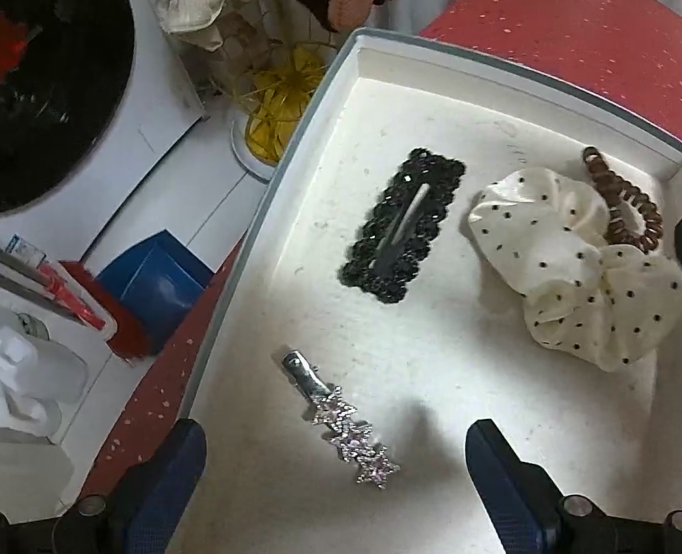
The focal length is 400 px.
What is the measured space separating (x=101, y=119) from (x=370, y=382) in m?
0.772

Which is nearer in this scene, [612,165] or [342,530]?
[342,530]

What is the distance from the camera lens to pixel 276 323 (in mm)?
166

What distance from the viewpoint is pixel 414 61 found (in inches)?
7.77

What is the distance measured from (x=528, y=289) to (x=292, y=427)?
105 mm

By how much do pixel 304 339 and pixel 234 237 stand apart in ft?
2.338

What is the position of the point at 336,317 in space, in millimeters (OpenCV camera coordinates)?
(-2, 17, 165)

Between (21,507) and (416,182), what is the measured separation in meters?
0.918

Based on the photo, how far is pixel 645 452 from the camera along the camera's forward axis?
135 millimetres

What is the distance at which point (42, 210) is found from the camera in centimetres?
63.0

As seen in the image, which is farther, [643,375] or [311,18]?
[311,18]

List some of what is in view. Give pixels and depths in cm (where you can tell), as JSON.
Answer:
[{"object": "washing machine", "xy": [6, 75]}, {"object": "black lace clip", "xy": [403, 224]}, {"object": "silver star clip", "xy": [343, 426], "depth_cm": 14.7}, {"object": "brown spiral hair tie", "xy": [622, 197]}, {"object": "cream polka-dot scrunchie", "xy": [577, 269], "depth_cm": 12.9}]

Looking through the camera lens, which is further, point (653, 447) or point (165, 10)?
point (165, 10)

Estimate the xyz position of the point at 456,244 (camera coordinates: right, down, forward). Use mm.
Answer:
(51, -15, 173)

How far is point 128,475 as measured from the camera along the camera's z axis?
7.6cm

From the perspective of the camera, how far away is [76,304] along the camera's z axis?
1.754 feet

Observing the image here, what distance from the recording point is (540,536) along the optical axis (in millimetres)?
58

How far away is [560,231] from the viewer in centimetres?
13.3
